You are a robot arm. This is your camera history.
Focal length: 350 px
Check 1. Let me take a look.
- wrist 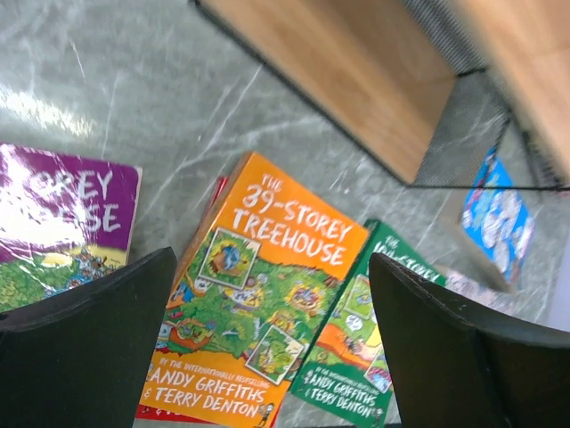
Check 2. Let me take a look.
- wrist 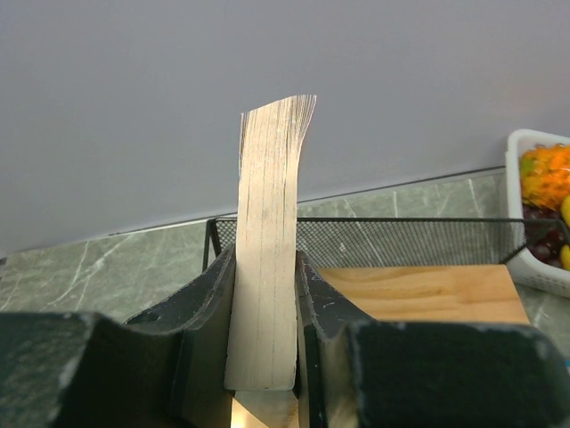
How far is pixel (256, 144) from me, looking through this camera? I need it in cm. Roughly 15.0 cm.
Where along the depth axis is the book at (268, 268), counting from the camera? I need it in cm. 12.3 cm.
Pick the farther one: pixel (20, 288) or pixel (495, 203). Pixel (495, 203) is the more distant one.
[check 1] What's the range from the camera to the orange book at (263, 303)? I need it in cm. That's 28.1 cm.
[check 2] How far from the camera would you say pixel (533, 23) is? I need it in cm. Somewhere near 39.2 cm.
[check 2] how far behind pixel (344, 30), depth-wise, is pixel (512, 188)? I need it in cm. By about 14.8 cm.
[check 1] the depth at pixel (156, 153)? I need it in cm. Around 26.6 cm.
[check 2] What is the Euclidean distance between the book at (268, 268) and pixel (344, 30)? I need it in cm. Around 31.0 cm, point to point.
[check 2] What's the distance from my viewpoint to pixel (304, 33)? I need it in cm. It's about 33.9 cm away.
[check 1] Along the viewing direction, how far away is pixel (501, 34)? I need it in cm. Estimated at 19.9 cm.
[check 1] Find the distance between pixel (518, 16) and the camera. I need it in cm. Its depth is about 20.7 cm.
